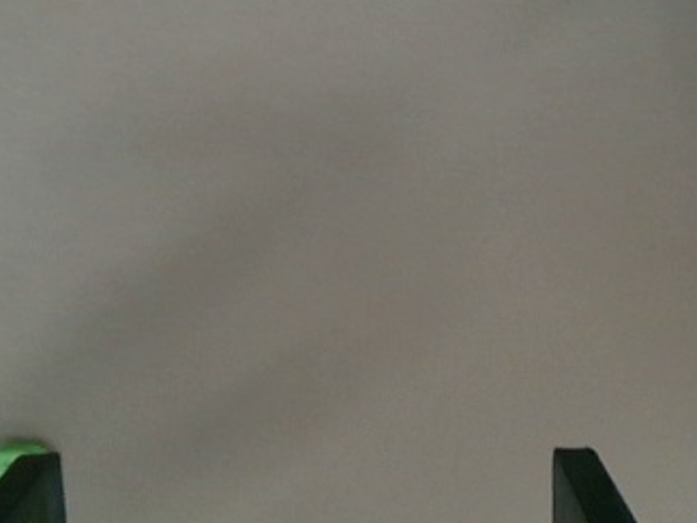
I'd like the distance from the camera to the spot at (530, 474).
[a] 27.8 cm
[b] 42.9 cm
b
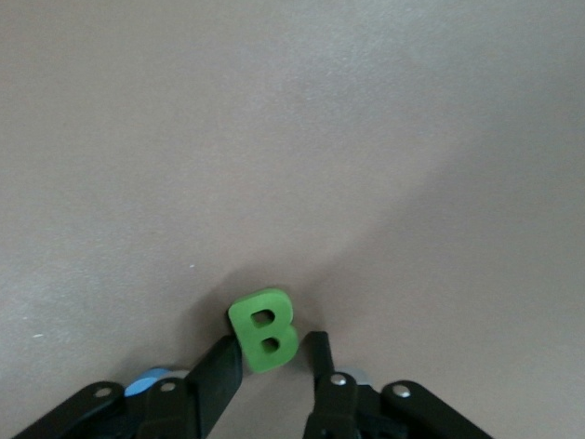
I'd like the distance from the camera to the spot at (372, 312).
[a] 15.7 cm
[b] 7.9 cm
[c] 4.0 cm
a
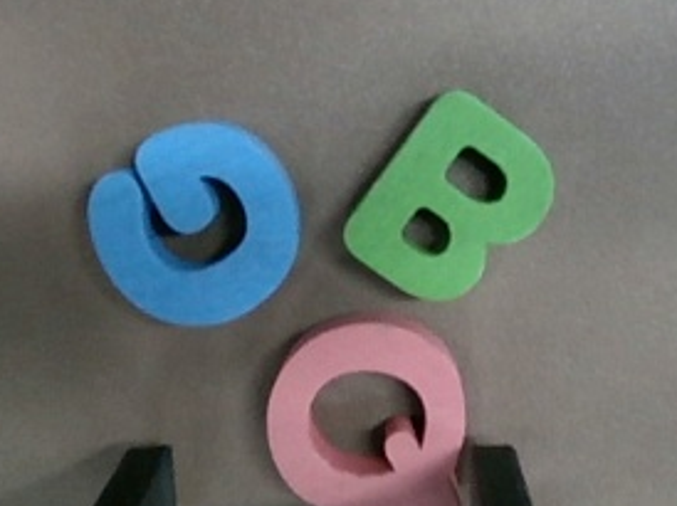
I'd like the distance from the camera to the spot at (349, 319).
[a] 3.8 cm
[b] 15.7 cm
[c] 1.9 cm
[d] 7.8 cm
b
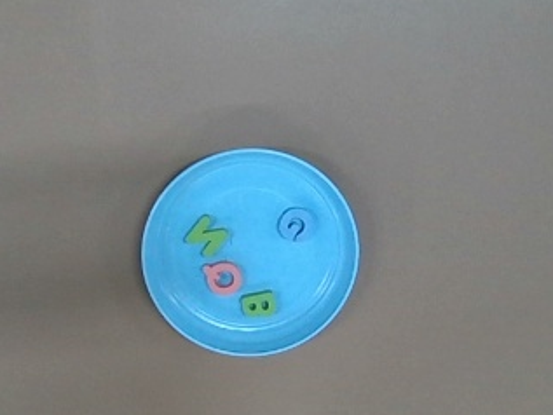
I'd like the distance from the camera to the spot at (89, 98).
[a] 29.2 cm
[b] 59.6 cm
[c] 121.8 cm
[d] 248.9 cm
b
